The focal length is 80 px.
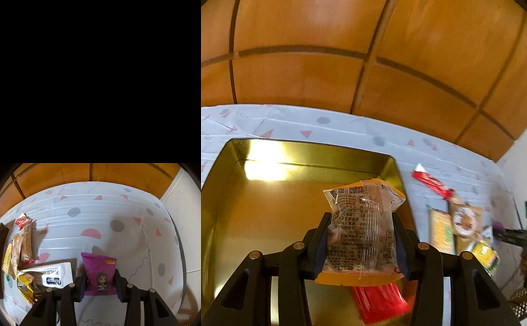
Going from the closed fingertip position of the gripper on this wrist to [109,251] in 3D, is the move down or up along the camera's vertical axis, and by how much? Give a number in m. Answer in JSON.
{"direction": "up", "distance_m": 0.035}

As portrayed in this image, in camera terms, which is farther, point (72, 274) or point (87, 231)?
point (87, 231)

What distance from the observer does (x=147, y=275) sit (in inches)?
5.00

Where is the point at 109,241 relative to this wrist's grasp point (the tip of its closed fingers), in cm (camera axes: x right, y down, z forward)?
(1.6, -5.2, 1.1)

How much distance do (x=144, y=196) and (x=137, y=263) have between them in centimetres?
27.1

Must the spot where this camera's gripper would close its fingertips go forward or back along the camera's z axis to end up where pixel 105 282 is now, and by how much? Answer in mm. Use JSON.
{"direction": "back", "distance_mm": 31}

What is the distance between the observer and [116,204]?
17.5 cm

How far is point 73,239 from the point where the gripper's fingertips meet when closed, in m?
0.08

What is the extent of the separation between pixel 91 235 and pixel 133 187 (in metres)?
0.30

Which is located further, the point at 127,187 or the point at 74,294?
the point at 127,187

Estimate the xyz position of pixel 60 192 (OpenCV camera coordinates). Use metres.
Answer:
(-0.133, -0.197, 0.182)

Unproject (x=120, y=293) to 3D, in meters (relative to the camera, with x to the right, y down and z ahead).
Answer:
(0.022, 0.045, 0.069)

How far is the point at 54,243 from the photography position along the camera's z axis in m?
0.13

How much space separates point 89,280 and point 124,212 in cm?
17.0

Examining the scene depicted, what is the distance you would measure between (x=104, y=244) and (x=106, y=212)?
7.9cm

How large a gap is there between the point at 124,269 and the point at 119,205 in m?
0.16

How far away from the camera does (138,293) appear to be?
0.202 feet

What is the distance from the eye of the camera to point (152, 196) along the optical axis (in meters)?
0.23

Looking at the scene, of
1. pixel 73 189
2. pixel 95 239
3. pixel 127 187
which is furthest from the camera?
pixel 127 187

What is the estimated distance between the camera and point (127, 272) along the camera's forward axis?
0.414ft

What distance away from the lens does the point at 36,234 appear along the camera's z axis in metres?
0.13

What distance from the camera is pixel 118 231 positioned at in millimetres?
149

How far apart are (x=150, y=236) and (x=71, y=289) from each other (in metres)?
0.19

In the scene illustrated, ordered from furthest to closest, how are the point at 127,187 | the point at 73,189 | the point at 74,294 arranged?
the point at 127,187 → the point at 73,189 → the point at 74,294

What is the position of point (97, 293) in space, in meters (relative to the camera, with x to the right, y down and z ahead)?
(-0.003, 0.061, 0.097)

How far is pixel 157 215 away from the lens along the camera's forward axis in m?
0.19

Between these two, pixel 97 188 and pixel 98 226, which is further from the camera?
pixel 97 188
